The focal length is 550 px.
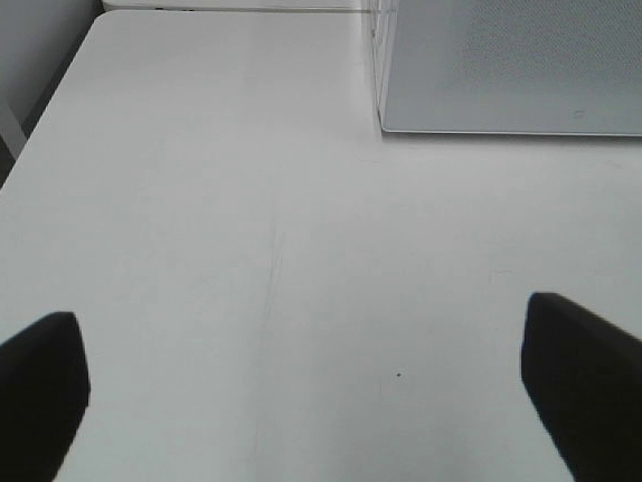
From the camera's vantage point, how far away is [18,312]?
16.54 inches

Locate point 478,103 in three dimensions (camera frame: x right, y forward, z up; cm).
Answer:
(14.4, 50.4, 12.6)

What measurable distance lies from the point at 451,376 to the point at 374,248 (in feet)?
0.394

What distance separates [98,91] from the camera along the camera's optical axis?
0.593 metres

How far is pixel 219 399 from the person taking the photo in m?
0.380

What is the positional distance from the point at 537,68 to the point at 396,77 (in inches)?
4.72

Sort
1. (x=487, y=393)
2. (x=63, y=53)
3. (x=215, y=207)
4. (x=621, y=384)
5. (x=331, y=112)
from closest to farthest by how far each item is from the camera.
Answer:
(x=621, y=384) < (x=487, y=393) < (x=215, y=207) < (x=331, y=112) < (x=63, y=53)

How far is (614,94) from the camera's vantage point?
1.621 feet

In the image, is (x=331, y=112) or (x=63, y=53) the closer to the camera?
(x=331, y=112)

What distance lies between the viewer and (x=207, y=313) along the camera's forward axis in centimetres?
42.2

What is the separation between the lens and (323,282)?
44.0 cm

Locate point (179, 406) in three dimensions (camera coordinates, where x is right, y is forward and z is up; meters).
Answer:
(-0.095, 0.377, -0.110)

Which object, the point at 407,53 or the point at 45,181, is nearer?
the point at 407,53

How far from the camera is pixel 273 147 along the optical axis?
0.540 metres

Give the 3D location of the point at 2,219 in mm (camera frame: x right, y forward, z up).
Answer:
(-277, 478, 19)

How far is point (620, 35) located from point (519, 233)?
0.179m

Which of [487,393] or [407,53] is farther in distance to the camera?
[407,53]

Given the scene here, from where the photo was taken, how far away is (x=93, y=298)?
0.429 metres

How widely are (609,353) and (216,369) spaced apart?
330 mm

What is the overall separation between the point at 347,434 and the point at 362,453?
15 millimetres

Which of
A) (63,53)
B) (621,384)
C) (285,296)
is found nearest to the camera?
(621,384)

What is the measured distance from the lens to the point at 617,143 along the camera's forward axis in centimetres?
54.5

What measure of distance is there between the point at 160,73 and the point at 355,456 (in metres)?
0.463
